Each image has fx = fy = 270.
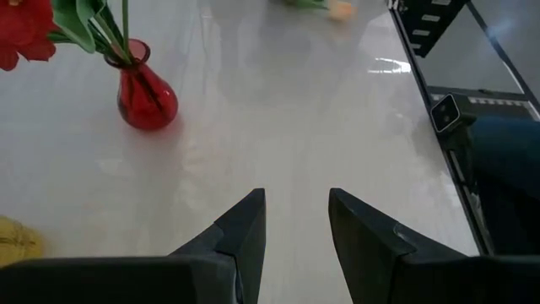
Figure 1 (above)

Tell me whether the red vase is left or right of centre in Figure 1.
Left.
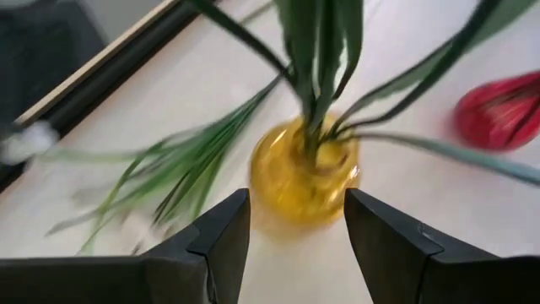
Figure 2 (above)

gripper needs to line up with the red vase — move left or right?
Right.
